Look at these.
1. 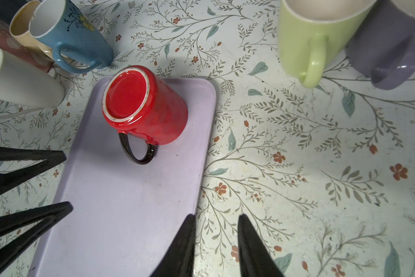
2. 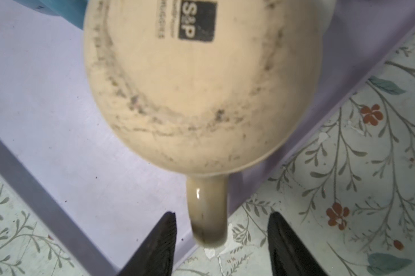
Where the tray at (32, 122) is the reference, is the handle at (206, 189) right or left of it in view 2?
right
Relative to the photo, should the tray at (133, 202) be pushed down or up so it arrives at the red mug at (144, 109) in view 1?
up
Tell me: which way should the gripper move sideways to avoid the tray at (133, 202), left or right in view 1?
right
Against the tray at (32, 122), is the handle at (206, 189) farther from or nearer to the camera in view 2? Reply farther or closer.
closer
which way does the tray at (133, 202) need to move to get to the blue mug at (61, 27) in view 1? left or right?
left
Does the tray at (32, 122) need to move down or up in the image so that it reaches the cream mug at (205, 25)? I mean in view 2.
up
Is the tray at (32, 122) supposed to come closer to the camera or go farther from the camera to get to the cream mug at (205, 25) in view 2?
closer
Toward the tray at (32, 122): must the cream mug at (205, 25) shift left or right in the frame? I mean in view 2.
left
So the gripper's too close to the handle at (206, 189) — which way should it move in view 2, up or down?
down
